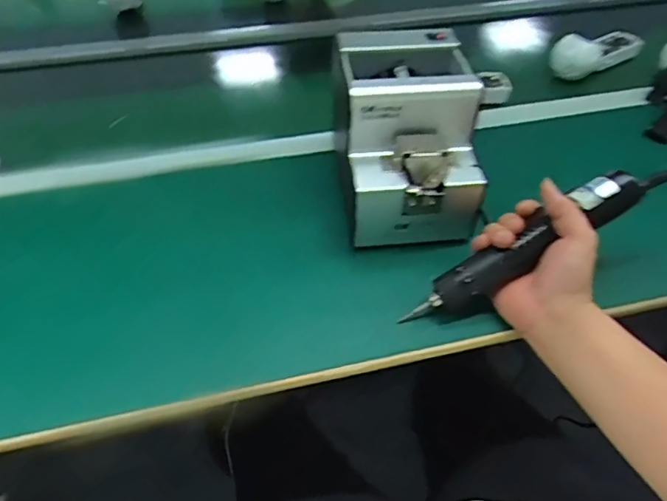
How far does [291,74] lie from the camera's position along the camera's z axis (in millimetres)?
942

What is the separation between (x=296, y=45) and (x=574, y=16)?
1.818ft

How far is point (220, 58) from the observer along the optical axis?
3.148ft

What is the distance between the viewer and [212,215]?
634 millimetres

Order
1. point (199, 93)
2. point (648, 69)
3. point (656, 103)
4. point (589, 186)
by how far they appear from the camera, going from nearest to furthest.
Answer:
point (589, 186), point (656, 103), point (648, 69), point (199, 93)

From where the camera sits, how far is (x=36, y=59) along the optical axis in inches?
36.37

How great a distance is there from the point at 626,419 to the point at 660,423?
0.95 inches

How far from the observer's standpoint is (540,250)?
46.6 cm

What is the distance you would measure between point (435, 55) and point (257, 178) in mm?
238

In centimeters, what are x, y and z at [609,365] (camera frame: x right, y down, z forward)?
(22.4, 9.3, 43.5)

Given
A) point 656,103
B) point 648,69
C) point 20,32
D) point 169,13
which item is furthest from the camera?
point 169,13

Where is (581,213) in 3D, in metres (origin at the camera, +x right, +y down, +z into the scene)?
(0.204, -0.031, 0.442)

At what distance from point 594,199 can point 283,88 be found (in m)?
0.66

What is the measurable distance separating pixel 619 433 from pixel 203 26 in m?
1.19

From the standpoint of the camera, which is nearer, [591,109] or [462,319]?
[462,319]

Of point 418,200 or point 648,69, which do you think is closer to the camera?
point 418,200

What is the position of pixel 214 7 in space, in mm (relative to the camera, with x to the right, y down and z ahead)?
(-274, -558, 1228)

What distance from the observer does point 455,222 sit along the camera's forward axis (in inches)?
21.09

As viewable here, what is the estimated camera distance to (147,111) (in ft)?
3.48

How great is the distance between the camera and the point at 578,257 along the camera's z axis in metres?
0.44

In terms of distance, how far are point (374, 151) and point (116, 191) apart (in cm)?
30.7

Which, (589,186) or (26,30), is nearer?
(589,186)

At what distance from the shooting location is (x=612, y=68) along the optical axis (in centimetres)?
79.9
